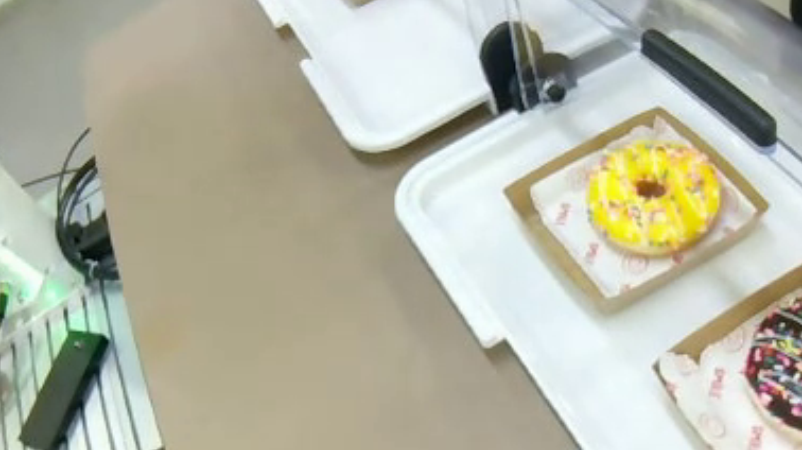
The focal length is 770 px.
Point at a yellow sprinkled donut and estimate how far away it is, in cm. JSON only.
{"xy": [654, 196], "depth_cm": 53.9}
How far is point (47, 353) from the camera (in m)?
0.835
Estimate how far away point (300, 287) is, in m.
0.594
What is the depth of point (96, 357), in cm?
80.5
